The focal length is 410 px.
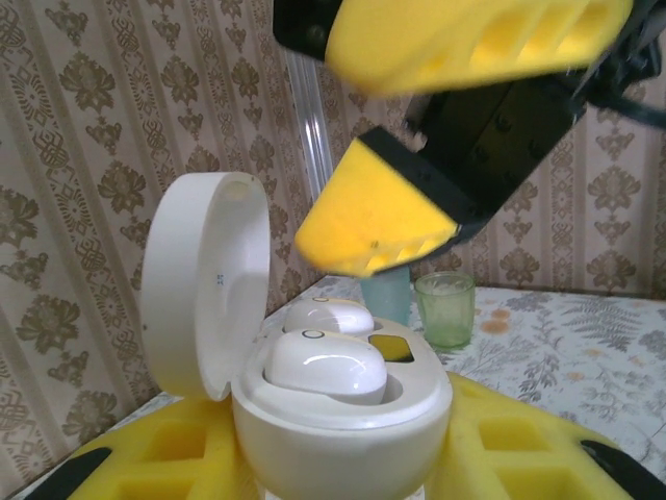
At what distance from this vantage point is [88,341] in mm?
524

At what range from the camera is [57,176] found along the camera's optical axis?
491 mm

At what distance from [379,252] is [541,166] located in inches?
24.44

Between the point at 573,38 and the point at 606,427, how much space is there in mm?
436

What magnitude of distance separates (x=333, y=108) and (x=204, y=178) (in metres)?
0.826

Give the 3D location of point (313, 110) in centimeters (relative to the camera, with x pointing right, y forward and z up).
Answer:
(-4.8, 84.8, 29.3)

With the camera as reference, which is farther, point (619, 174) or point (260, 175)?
point (260, 175)

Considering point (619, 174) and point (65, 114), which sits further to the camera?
point (619, 174)

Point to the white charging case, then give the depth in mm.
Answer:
(343, 438), 55 mm

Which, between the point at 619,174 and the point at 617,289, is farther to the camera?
the point at 617,289

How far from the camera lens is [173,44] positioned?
61.4 centimetres

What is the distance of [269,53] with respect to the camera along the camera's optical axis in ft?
2.567

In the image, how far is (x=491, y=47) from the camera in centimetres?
7.8

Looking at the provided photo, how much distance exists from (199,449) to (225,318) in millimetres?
22

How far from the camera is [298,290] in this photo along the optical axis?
872 millimetres

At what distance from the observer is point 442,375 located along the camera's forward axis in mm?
71

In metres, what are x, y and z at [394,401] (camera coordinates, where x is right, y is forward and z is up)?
(0.009, 0.061, -0.023)

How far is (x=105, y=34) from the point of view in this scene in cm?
53.3
